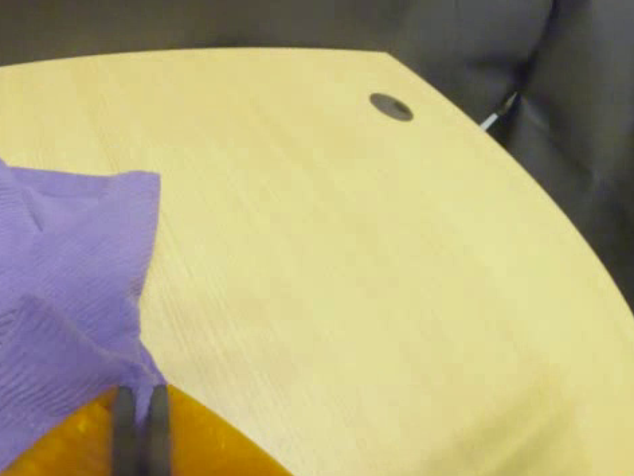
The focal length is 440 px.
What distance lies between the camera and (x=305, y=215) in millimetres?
313

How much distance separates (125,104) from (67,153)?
0.305 ft

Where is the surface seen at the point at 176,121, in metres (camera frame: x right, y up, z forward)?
(-0.116, 0.113, 0.336)

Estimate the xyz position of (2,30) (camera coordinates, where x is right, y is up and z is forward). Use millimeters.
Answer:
(-281, 232, 277)

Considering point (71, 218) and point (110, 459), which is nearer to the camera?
point (110, 459)

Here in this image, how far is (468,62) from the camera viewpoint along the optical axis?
27.52 inches

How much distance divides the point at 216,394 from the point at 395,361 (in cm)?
11.4

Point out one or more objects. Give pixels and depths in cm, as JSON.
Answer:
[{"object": "table", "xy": [356, 283], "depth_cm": 28.7}]

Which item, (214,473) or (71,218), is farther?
(71,218)

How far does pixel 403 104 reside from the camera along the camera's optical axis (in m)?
0.499

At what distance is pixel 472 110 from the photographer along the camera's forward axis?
2.749ft

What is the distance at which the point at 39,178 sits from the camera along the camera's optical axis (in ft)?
0.756

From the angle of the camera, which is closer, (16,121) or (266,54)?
(16,121)

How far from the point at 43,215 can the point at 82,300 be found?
7.4cm

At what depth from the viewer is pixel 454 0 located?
0.561 metres

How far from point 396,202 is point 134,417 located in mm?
296

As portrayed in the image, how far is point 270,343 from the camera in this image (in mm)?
234

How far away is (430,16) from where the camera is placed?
1.883 ft
